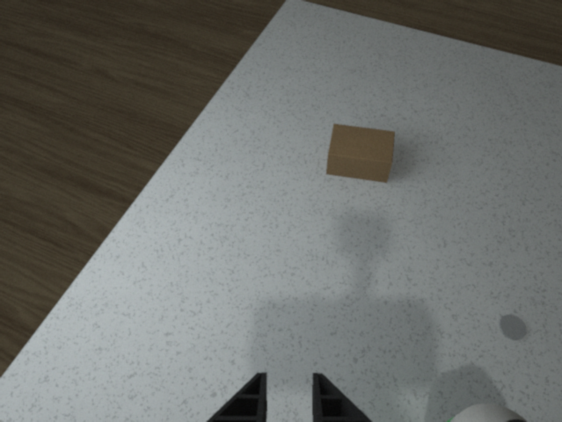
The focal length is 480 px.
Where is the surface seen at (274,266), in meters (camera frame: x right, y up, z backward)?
(-0.006, -0.056, -0.480)

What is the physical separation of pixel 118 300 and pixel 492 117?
47.7cm

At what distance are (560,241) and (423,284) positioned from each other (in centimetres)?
15.4

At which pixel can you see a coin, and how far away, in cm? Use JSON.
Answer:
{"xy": [513, 327], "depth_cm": 43.9}

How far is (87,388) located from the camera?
419 millimetres

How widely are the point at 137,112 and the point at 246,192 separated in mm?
1535

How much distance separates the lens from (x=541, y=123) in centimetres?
57.8

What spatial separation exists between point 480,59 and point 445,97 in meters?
0.093

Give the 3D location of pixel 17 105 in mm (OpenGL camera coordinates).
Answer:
(-1076, 428, -1952)

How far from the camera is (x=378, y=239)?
0.494 meters

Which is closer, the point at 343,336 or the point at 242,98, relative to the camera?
the point at 343,336

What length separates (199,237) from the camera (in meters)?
0.500

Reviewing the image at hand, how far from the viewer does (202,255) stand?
48.8 cm

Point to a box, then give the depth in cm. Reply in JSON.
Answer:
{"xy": [361, 153], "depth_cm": 51.1}

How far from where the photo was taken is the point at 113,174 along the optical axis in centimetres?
174.7

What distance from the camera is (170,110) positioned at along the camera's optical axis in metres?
1.920

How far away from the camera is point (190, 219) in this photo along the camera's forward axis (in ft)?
1.682

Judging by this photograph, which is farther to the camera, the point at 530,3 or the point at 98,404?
the point at 530,3

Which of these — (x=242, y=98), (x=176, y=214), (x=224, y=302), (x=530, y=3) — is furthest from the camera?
(x=530, y=3)
